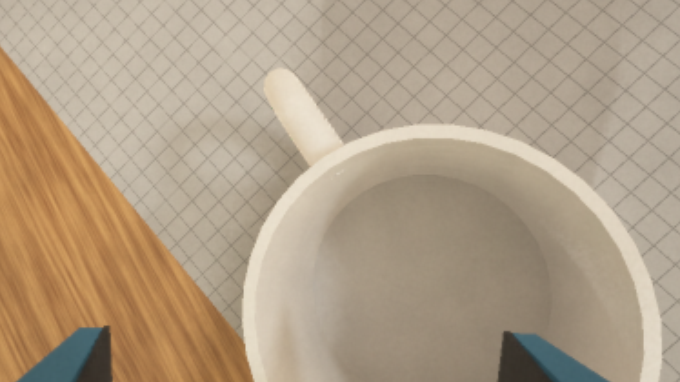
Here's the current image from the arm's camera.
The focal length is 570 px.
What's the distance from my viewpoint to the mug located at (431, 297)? 20.6 cm
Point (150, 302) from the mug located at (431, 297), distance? 10.8 cm
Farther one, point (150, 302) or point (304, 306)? Point (150, 302)
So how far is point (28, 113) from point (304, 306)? 15.2 cm
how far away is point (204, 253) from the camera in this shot 22.1 cm
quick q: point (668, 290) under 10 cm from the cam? No
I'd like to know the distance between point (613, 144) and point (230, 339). 15.0 cm
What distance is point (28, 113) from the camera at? 23.6 cm
